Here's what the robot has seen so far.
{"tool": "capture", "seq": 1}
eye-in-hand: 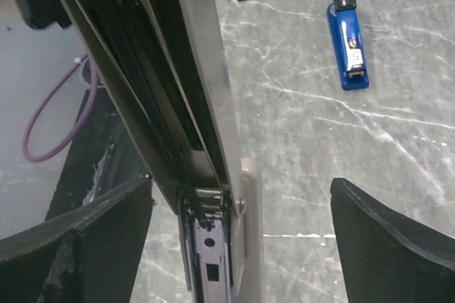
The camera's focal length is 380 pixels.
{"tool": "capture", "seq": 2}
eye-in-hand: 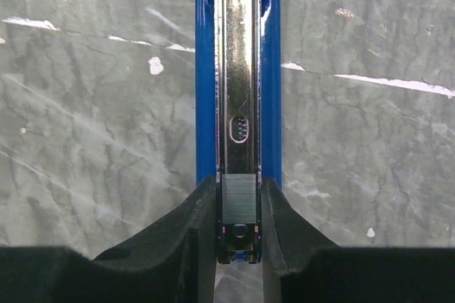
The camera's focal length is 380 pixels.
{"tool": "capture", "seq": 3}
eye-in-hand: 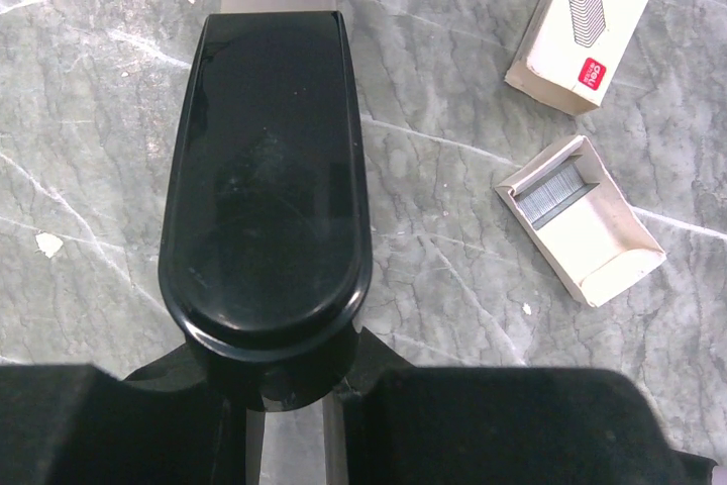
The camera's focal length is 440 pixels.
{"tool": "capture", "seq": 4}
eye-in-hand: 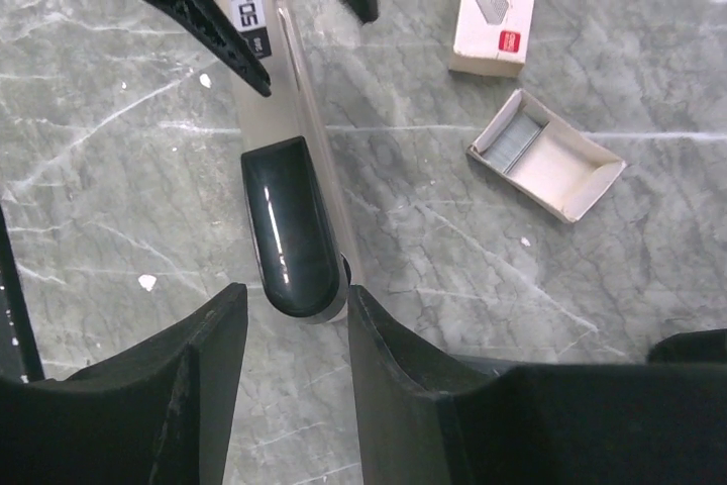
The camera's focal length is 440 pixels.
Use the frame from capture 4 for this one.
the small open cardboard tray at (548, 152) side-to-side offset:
10.7 centimetres to the right
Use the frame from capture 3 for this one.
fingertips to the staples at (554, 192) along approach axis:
3.3 centimetres
